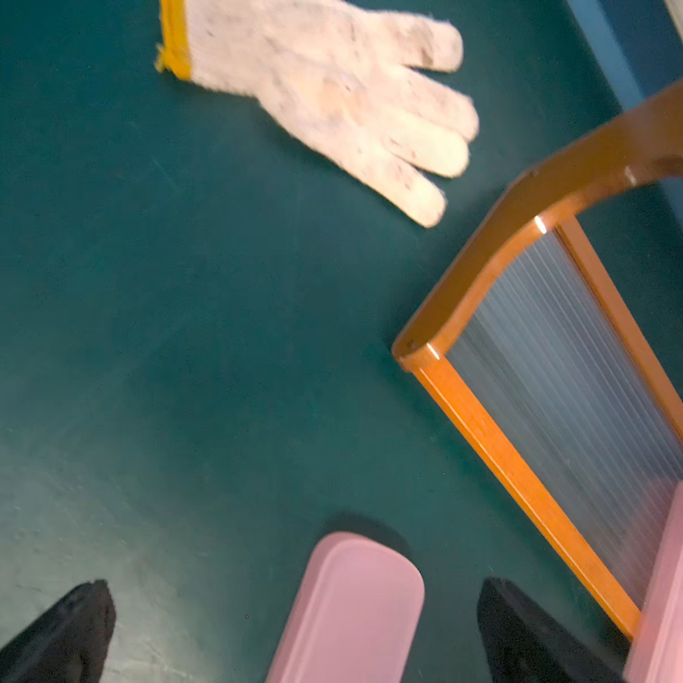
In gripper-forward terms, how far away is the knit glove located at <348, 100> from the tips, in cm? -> 21.0 cm along the approach axis.
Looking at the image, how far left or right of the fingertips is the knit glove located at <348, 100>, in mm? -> Something like 31 mm to the right.
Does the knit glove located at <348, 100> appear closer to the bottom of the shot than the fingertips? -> No.
